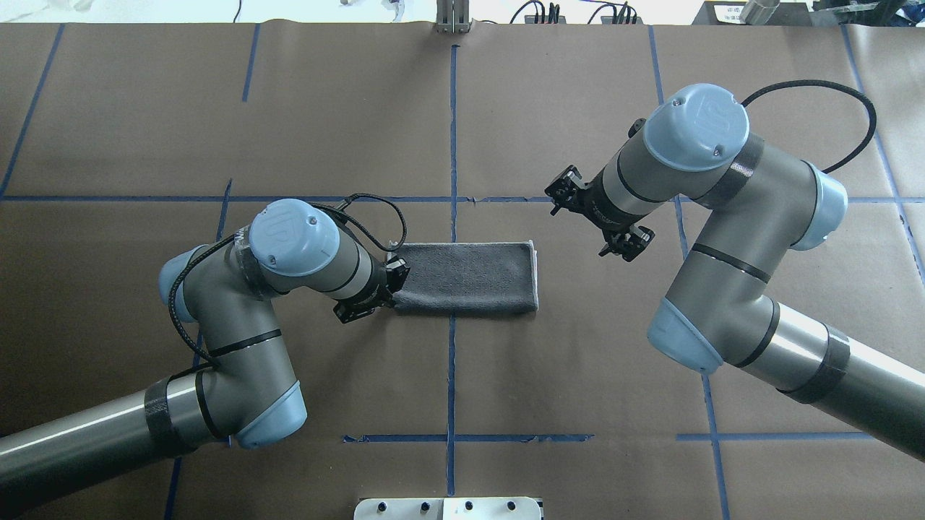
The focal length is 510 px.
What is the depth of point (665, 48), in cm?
102.4
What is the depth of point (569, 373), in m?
0.790
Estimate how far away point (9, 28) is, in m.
1.027
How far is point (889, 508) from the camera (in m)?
0.730
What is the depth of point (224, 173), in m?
0.906
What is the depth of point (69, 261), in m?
0.853
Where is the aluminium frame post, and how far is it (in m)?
(452, 16), 0.992 m
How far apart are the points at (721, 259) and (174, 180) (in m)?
0.881
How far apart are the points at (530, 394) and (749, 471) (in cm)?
33.5
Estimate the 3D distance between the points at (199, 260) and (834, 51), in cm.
121.6
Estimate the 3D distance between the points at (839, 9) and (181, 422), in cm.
151.3
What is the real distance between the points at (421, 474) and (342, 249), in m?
0.385
